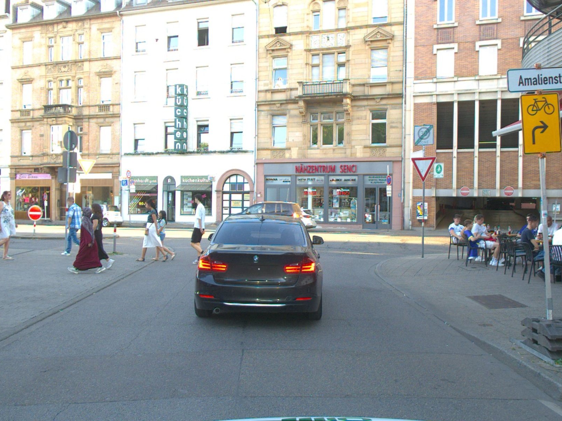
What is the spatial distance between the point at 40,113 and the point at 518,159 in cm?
3798

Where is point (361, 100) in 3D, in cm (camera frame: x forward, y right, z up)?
(3830, 549, 715)

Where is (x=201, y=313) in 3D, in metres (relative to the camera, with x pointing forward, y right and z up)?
(7.62, -1.06, -1.31)

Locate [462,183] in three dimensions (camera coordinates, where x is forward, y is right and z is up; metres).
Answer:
(36.13, 11.66, 1.65)

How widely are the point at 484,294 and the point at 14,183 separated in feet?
157

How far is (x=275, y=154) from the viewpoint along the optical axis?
40.7 m

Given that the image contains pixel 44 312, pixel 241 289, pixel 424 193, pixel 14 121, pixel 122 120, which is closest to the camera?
pixel 241 289

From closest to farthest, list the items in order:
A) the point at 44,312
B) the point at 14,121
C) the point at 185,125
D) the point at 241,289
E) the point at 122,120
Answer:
the point at 241,289, the point at 44,312, the point at 185,125, the point at 122,120, the point at 14,121

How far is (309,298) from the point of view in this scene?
711cm

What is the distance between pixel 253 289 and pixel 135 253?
12.8 m

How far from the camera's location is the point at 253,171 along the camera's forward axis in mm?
41294

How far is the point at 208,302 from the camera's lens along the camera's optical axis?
7.15m

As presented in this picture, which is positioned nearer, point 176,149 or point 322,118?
point 322,118

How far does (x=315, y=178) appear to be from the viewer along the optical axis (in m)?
39.8

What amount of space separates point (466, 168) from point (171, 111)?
2231 cm

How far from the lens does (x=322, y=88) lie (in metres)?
38.4

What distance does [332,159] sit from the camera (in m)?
38.9

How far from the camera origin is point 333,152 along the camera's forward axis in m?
39.1

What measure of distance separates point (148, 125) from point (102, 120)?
453 centimetres

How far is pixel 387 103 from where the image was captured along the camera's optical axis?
37.7 m

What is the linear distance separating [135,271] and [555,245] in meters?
9.46

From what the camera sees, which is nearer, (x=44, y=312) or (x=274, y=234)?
(x=274, y=234)

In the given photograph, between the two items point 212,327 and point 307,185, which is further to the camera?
point 307,185
